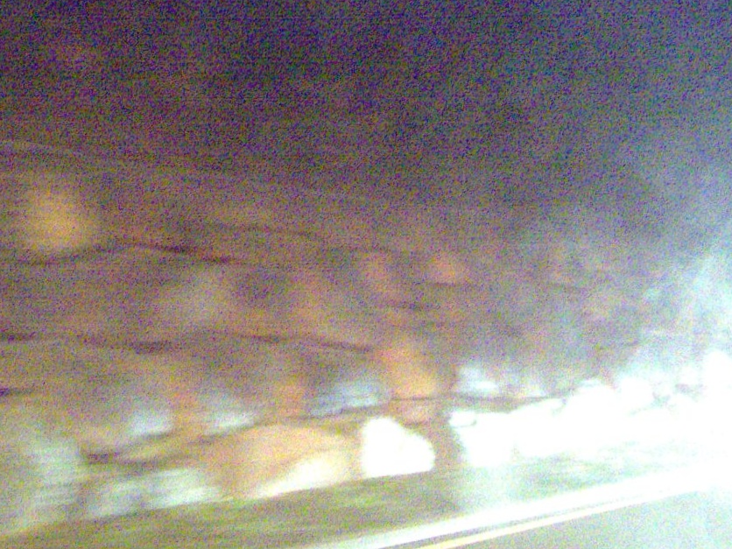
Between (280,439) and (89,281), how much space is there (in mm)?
1996

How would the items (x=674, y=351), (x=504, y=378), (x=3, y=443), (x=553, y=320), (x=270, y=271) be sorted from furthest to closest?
(x=674, y=351), (x=553, y=320), (x=504, y=378), (x=270, y=271), (x=3, y=443)

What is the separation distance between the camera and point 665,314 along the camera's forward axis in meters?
11.8

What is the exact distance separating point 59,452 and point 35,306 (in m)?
0.94

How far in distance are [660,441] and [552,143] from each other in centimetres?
738

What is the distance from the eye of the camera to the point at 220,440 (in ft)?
21.5

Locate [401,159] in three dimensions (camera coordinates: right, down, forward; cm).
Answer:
(56, -182, 1471)

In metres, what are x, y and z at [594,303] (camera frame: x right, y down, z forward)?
(2.68, 0.34, 10.81)

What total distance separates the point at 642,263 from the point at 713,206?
11.0 m

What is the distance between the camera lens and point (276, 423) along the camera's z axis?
6848mm

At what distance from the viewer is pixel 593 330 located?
10759 mm

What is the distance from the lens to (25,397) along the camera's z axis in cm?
540

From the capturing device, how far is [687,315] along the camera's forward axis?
40.2 feet

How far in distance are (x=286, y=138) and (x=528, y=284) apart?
435cm

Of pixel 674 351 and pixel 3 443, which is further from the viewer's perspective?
pixel 674 351

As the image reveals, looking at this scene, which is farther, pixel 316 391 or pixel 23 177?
pixel 316 391

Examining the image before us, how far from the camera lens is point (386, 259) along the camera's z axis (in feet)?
26.8

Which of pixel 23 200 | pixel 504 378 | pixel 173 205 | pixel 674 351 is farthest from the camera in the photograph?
pixel 674 351

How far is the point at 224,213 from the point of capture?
22.4 ft

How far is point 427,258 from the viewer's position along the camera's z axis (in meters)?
8.62

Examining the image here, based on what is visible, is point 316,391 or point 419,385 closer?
point 316,391

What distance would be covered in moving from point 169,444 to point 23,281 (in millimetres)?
1575

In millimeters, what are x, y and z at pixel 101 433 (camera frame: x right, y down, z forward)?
(-1796, 1037, 5692)
